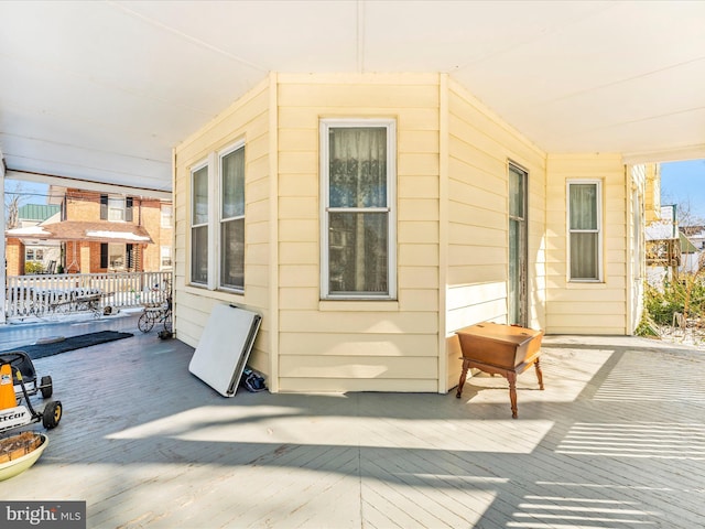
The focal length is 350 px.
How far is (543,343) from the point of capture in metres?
5.10

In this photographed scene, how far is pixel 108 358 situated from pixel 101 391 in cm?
131

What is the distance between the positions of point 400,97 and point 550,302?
4286 millimetres

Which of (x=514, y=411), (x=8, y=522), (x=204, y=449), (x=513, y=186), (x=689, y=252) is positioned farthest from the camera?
(x=689, y=252)

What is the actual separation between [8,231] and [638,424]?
51.9ft

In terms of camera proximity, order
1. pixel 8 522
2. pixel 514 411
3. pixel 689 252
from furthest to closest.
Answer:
pixel 689 252, pixel 514 411, pixel 8 522

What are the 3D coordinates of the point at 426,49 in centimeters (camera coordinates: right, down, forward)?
(60, -173, 280)

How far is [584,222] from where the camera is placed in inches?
225

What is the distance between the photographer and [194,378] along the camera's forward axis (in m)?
3.66

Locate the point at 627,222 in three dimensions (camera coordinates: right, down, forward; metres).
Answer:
(4.39, -0.68, 5.58)

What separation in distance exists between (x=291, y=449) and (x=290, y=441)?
101 mm

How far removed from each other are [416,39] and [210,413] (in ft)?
11.0

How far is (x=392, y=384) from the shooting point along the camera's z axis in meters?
3.25

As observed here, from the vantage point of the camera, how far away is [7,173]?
22.2 feet

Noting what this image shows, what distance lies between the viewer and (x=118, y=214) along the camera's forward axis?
17734 millimetres

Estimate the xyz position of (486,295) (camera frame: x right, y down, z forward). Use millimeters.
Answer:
(1501, 352, 3912)

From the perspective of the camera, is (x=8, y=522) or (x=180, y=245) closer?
(x=8, y=522)

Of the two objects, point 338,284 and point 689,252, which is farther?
point 689,252

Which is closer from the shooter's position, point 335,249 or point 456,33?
point 456,33

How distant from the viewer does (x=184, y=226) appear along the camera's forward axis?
16.7ft

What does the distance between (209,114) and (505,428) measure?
4370mm

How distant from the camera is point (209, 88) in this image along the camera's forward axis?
11.4 feet

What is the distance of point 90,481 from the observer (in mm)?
1961
